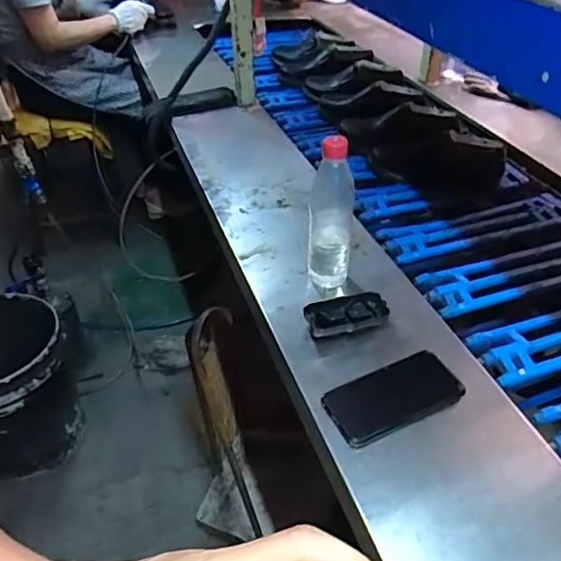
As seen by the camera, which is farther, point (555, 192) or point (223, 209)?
point (555, 192)

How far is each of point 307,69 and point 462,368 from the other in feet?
3.880

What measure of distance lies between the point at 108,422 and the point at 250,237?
98.9cm

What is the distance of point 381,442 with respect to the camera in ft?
1.939

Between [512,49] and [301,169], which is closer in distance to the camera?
[512,49]

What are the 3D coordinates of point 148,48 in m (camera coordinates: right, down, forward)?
(-0.452, -0.795, 1.858)

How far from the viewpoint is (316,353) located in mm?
719

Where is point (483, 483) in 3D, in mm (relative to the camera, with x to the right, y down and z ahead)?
(218, 217, 564)

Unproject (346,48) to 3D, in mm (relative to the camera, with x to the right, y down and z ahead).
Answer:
(196, -688, 1586)

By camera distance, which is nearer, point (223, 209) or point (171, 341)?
point (223, 209)

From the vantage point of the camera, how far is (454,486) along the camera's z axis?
1.843 ft

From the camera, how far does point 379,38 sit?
87.06 inches

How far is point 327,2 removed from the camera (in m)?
2.323

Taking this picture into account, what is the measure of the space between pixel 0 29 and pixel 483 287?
5.076 ft

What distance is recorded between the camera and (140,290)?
6.247 feet

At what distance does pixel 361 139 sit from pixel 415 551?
3.112ft

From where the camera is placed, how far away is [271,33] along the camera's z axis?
202.6cm

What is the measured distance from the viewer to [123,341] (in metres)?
1.693

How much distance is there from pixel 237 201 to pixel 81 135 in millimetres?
1057

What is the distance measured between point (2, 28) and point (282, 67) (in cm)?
82.2

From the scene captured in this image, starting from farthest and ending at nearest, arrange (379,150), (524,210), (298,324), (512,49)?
(379,150), (524,210), (298,324), (512,49)

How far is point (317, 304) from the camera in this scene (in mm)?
765

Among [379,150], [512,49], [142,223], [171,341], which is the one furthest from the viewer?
[142,223]
